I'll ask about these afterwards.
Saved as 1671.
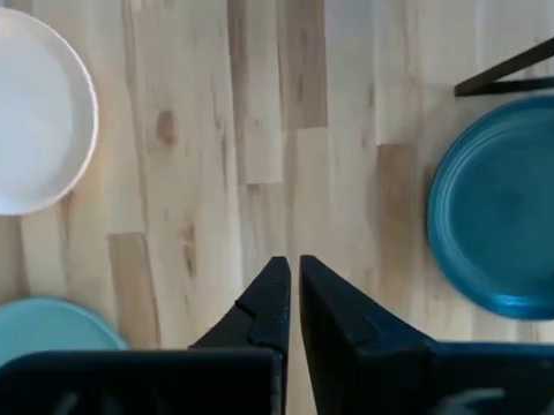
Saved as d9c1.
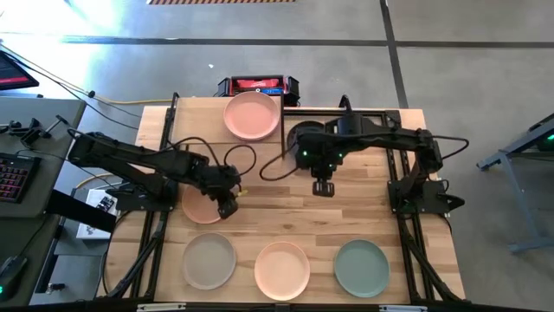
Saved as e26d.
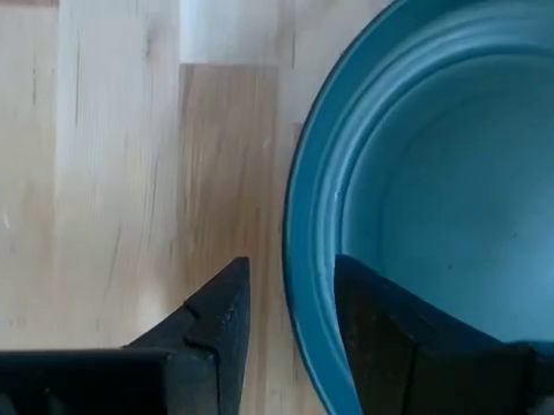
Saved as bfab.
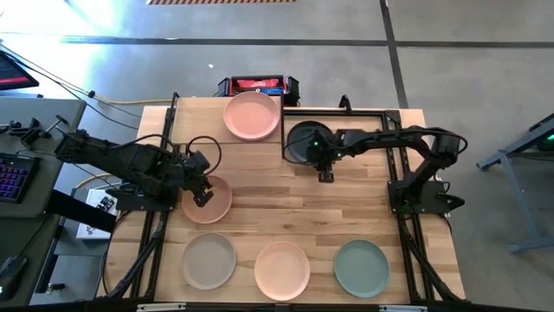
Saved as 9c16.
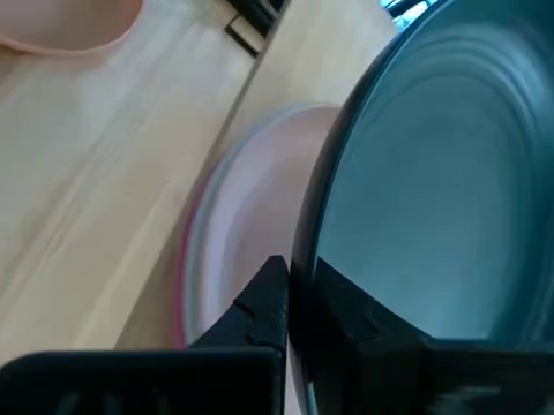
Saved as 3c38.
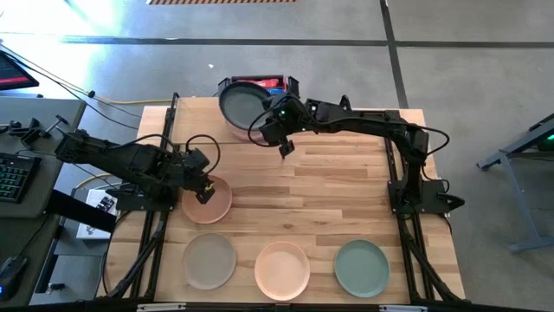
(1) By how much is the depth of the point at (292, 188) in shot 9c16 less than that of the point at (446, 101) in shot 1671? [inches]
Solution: 5.8
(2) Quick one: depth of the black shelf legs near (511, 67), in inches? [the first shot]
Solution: 10.3
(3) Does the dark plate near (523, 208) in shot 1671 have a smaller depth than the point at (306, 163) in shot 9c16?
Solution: nope
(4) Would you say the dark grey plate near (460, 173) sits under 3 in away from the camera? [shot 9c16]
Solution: nope
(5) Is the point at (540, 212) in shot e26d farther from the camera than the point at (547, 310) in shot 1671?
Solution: nope
